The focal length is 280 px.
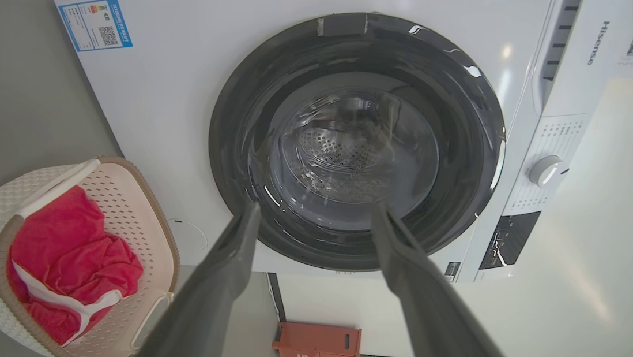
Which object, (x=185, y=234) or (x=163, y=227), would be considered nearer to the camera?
(x=163, y=227)

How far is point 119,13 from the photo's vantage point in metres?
0.443

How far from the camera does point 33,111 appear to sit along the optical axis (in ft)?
1.466

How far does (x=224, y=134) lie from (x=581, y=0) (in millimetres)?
556

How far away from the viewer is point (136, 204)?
0.504 m

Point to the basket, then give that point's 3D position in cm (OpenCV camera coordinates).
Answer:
(123, 200), at (-34.4, 3.9, 50.0)

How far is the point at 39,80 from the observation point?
0.456 meters

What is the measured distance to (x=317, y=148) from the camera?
55.8 cm

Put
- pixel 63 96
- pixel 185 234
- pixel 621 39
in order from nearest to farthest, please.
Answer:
pixel 621 39 < pixel 63 96 < pixel 185 234

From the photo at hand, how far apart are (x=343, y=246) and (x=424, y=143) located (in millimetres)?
281

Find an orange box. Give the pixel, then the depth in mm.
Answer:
(319, 350), 1684 mm

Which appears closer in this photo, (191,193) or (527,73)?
(527,73)

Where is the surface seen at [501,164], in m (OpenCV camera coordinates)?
(0.311, -0.024, 0.467)

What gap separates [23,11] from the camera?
0.430m

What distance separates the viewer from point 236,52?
0.446 metres

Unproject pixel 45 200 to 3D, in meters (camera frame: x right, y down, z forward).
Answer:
(-0.301, 0.024, 0.306)

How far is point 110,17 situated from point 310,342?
6.125 ft

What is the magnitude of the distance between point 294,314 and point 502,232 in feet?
5.174

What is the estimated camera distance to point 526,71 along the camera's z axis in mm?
413
